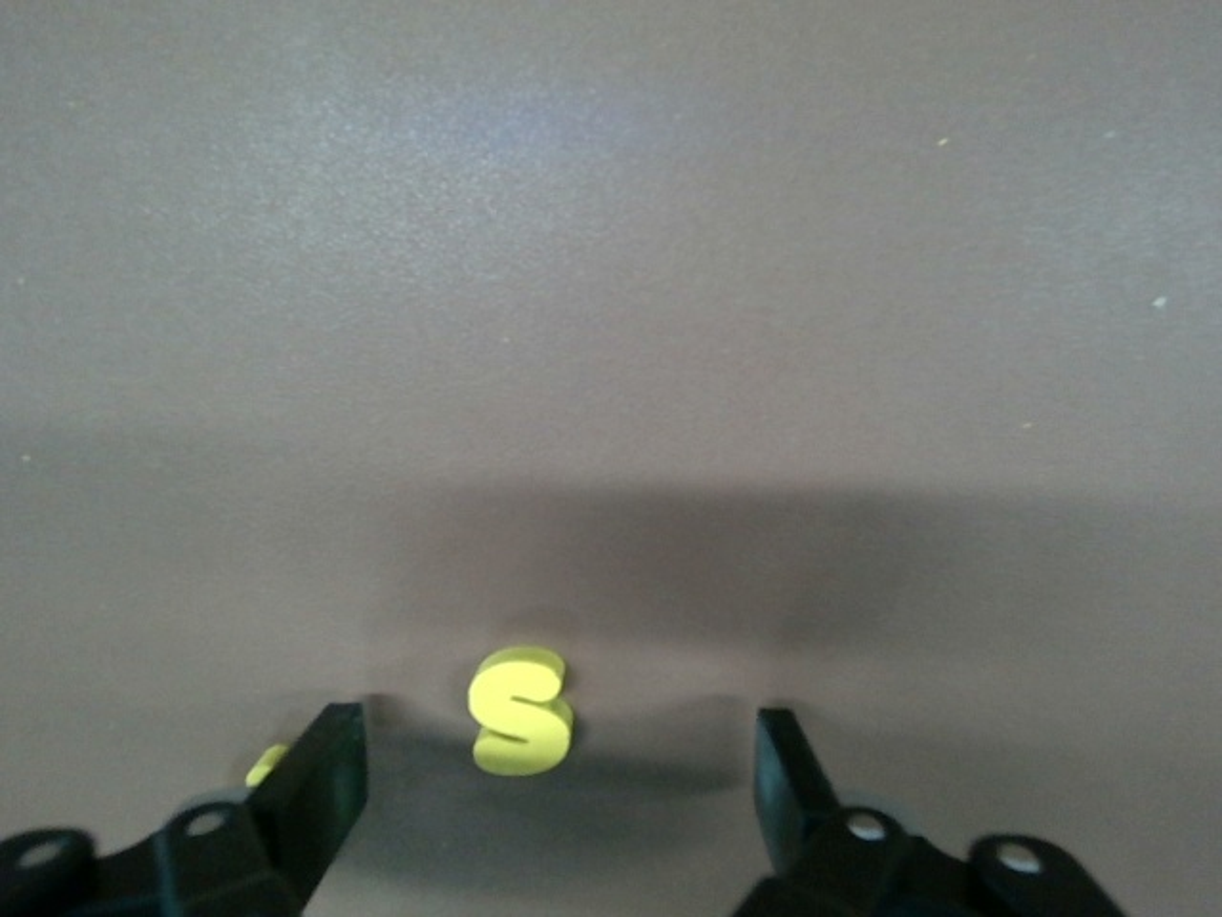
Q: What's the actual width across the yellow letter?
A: about 20 mm
